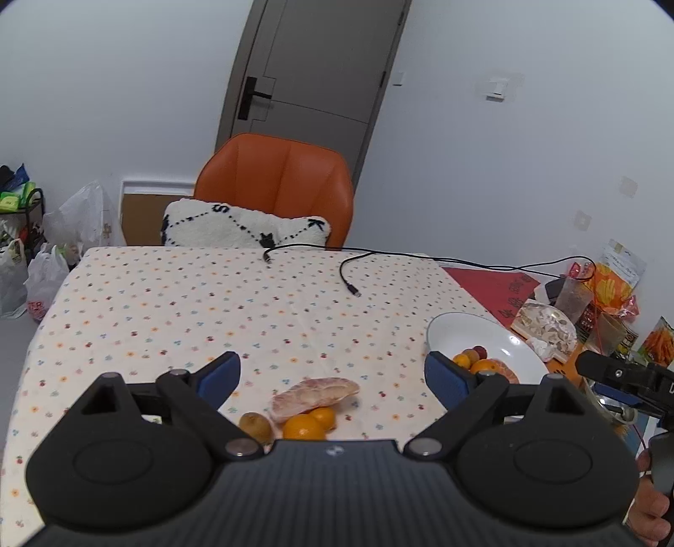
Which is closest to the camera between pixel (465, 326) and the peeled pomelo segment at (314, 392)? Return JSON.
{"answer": "peeled pomelo segment at (314, 392)"}
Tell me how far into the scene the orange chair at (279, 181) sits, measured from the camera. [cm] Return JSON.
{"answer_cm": 92.6}
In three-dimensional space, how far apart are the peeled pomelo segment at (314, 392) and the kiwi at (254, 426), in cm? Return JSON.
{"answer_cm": 6.6}
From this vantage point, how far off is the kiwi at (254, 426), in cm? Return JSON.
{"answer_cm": 22.6}
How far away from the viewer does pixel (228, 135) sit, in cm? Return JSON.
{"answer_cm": 143.1}
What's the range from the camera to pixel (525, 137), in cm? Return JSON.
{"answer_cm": 89.0}
